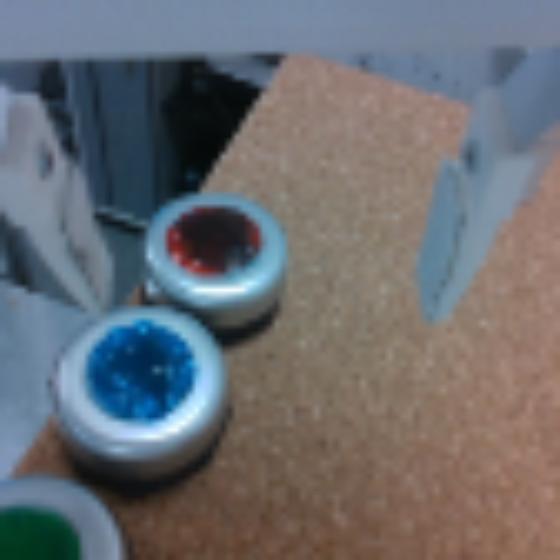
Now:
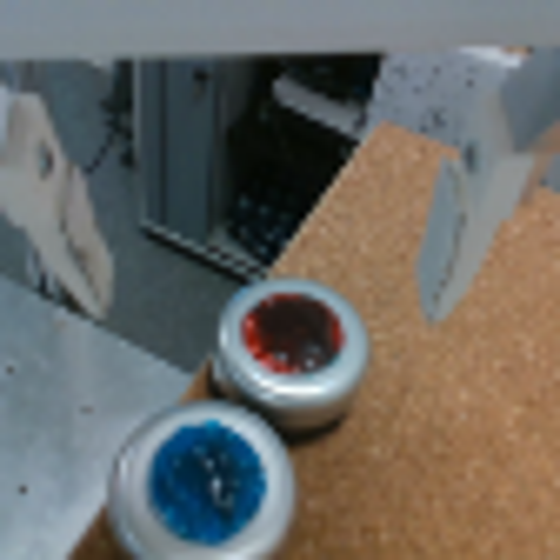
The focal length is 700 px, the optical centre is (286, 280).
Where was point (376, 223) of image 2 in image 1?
[294, 145]
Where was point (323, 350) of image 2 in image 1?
[244, 253]
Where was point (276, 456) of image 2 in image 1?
[205, 345]
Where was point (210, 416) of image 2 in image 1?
[141, 317]
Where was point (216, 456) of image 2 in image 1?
[149, 349]
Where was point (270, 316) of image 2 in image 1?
[193, 227]
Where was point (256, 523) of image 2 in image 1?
[190, 401]
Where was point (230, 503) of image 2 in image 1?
[164, 386]
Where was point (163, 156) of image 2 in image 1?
[103, 135]
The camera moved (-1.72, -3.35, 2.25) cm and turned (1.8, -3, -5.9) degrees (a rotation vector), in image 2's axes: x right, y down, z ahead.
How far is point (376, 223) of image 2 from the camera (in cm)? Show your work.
In image 1: (294, 145)
Lens distortion: small
Corrected for the turn = (294, 145) rotated by (-1.8, 3, 5.9) degrees = (343, 171)
Parallax in y = 171 - 223 = -52 px
Pixels from centre = 171 - 280 = -109 px
Depth = (focal length × move down - pixels from centre × move ahead) / parallax = (700 × (-3.35) - (-109) × 2.25) / (-52) = (-2345 - (-245.25)) / (-52) = -2099.75 / (-52) = 40.4 cm
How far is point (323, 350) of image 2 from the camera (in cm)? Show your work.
In image 1: (244, 253)
Lens distortion: small
Corrected for the turn = (244, 253) rotated by (-1.8, 3, 5.9) degrees = (283, 273)
Parallax in y = 273 - 350 = -77 px
Pixels from centre = 273 - 280 = -7 px
Depth = (focal length × move down - pixels from centre × move ahead) / parallax = (700 × (-3.35) - (-7) × 2.25) / (-77) = (-2345 - (-15.75)) / (-77) = -2329.25 / (-77) = 30.2 cm
